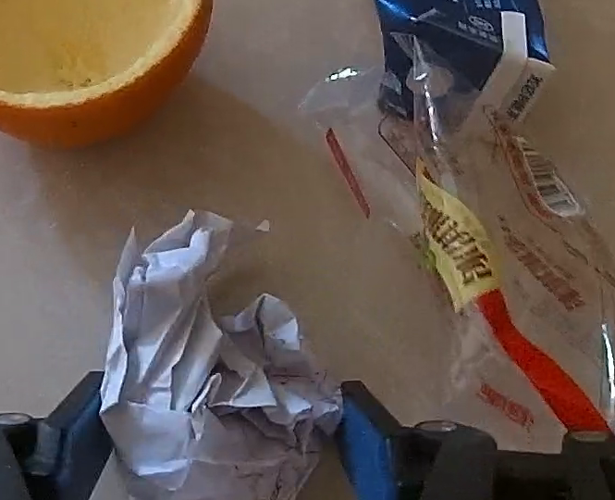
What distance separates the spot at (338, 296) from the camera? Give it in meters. It's roughly 0.176 meters from the lens.
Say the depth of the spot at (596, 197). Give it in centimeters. About 19.4 centimeters.
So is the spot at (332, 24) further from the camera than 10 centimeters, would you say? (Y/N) Y.
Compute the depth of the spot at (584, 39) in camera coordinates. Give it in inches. About 8.7 inches.
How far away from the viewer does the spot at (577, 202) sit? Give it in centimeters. Roughly 19.2 centimeters.
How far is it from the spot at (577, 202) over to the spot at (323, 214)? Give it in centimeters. Looks like 7.6 centimeters.
